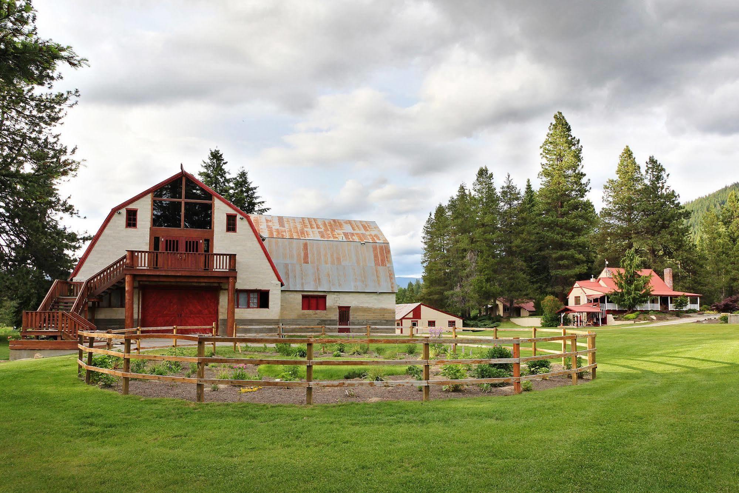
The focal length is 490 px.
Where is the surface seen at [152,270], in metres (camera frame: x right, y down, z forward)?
(-11.20, 1.21, 25.17)

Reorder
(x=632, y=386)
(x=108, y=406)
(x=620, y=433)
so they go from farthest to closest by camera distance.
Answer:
(x=632, y=386)
(x=108, y=406)
(x=620, y=433)

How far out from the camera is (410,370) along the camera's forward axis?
13305mm

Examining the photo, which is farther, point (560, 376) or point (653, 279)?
point (653, 279)

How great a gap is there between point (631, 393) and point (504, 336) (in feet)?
66.7

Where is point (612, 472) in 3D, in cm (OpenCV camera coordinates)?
(298, 276, 596)

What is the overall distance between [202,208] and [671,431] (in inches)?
1038

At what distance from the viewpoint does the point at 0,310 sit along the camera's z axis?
52500 mm

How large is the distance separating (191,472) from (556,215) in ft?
211

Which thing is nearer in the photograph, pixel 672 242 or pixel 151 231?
pixel 151 231

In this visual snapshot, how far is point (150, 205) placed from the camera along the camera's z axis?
28.0m

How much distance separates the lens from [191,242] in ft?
93.5

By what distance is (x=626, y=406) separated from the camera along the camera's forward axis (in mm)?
8984

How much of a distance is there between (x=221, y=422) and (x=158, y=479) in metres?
2.32

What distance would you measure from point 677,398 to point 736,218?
7879 centimetres

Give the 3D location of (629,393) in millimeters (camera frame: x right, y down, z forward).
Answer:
(5527, 3117, 10367)

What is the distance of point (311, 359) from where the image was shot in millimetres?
9344

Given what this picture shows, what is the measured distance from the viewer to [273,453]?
661cm

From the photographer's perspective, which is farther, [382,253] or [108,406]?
[382,253]

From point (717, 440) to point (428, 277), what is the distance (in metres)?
62.3

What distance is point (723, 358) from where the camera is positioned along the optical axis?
15109 mm

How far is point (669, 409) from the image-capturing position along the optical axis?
8.68 metres

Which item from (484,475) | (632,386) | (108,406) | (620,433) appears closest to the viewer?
(484,475)
